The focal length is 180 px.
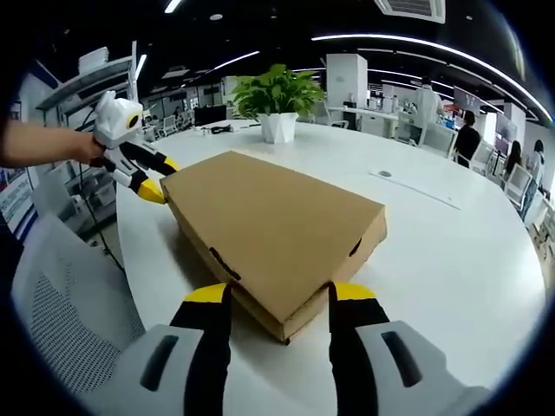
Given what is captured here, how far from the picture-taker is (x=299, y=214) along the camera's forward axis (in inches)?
6.20

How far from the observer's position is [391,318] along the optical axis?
0.146 meters

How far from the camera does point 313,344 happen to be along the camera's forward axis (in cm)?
14.0

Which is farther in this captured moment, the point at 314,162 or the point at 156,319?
the point at 314,162

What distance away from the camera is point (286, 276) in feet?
0.358

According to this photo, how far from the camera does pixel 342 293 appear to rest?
87mm

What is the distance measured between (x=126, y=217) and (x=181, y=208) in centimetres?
31.3

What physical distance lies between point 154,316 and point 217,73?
25.422 ft

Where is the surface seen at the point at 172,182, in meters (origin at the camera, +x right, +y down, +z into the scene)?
(-0.156, -0.033, 0.235)

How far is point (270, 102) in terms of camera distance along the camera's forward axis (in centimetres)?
60.7

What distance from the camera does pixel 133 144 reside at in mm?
231

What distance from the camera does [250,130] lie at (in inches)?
40.43

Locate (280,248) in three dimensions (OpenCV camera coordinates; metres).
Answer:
(0.001, 0.031, 0.128)

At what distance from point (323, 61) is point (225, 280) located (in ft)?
22.411

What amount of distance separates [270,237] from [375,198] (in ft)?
0.989

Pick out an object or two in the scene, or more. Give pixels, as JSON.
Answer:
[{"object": "potted green plant", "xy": [277, 100]}, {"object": "grey mesh chair", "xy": [61, 321]}]

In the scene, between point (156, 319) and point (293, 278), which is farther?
point (156, 319)

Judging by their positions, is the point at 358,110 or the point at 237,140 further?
the point at 358,110
